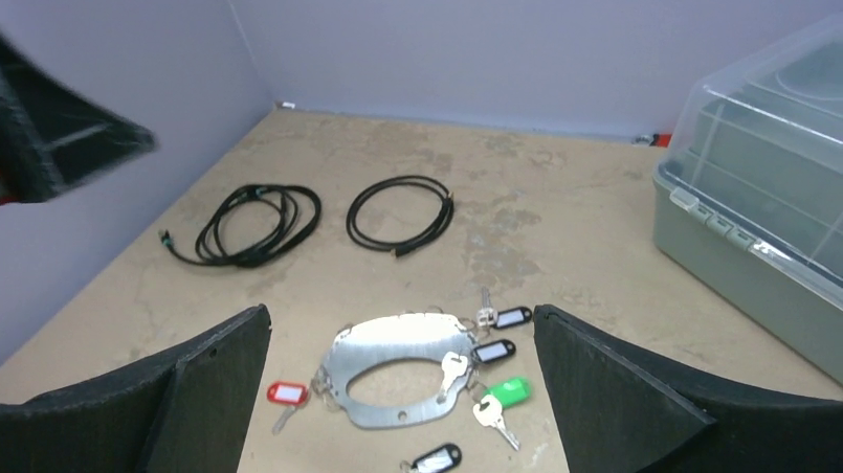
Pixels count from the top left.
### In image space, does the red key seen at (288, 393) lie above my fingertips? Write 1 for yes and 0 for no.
0

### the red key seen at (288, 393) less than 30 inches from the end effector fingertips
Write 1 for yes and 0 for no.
1

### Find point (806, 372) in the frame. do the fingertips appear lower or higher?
higher

